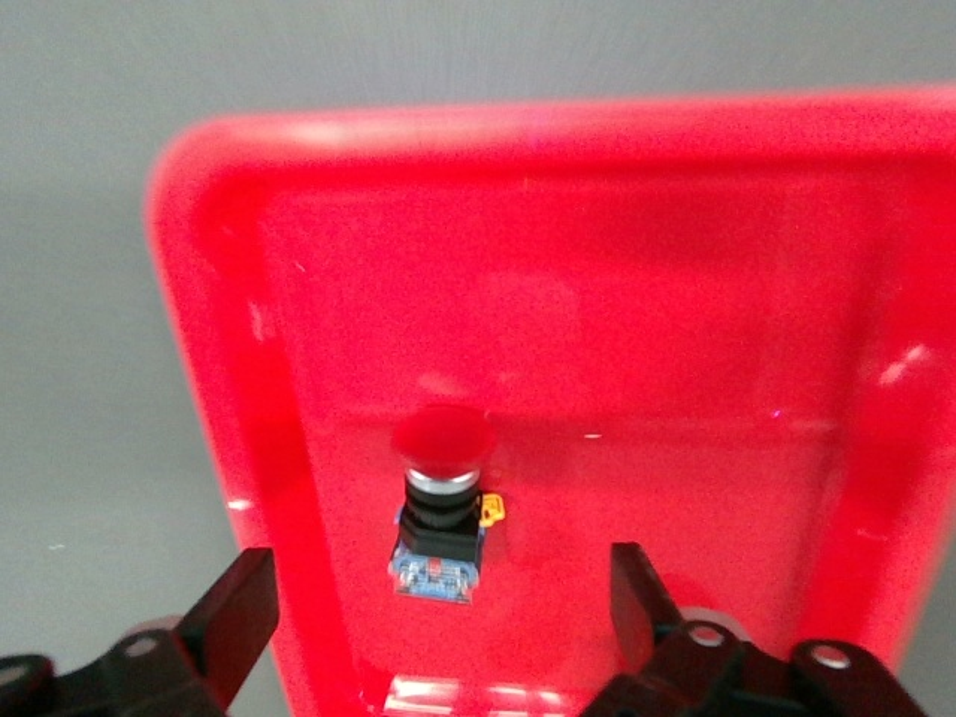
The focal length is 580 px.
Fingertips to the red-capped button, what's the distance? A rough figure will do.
8 cm

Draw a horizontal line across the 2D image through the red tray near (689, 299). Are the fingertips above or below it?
below

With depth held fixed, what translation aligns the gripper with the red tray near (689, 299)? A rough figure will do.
right 8 cm and up 8 cm

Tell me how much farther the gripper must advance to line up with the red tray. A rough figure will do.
5 cm

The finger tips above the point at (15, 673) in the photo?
yes

